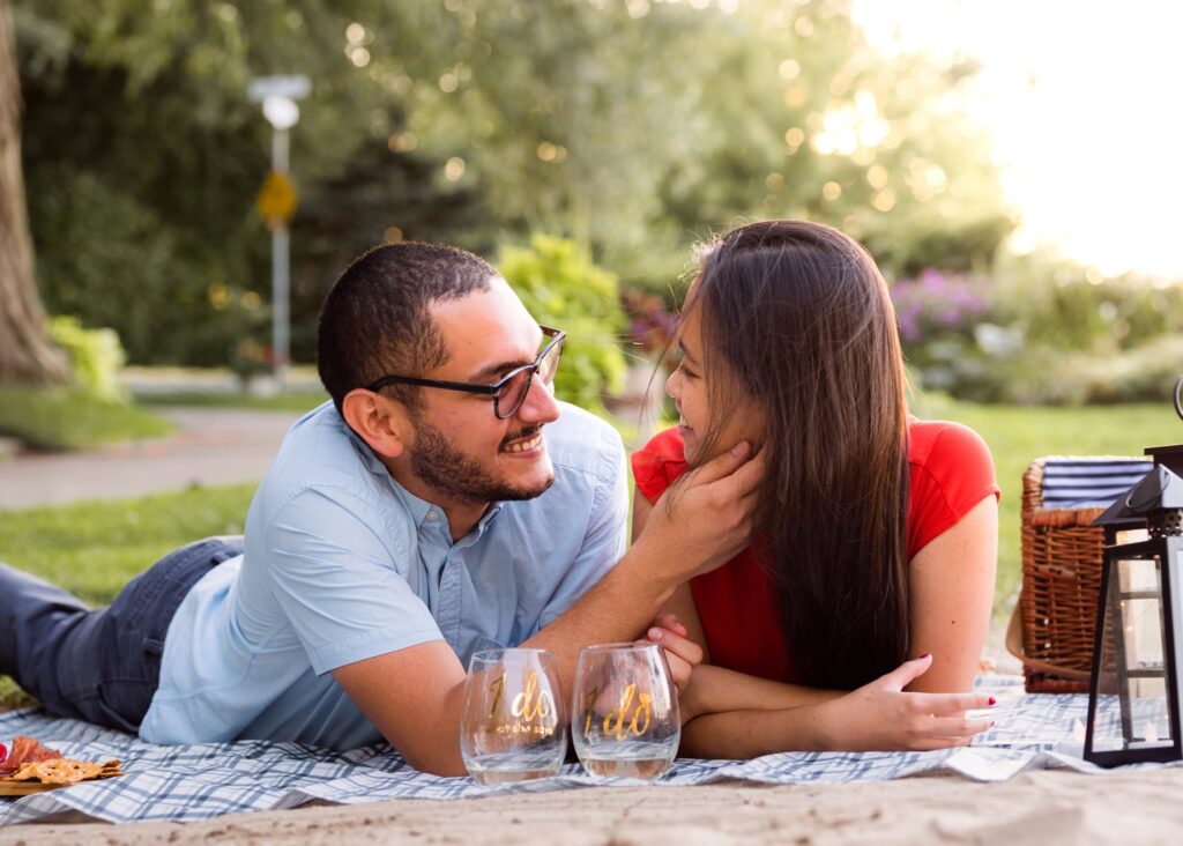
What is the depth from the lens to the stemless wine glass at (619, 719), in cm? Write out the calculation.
Opposite edges: (626, 643), (626, 779)
Actual size parallel to the image plane ≈ 21.9 cm
Size in the image = 779 − 643 = 136 px
Focal length ≈ 1320 px
Distance from the camera = focal length × actual size ÷ size in the image = 1320 × 21.9 ÷ 136 = 212.6 cm
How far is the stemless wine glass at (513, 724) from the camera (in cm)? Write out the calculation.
Opposite edges: (514, 647), (513, 784)
Actual size parallel to the image plane ≈ 21.9 cm
Size in the image = √((514 − 513)² + (784 − 647)²) = 137 px
Distance from the camera = focal length × actual size ÷ size in the image = 1320 × 21.9 ÷ 137 = 211.0 cm
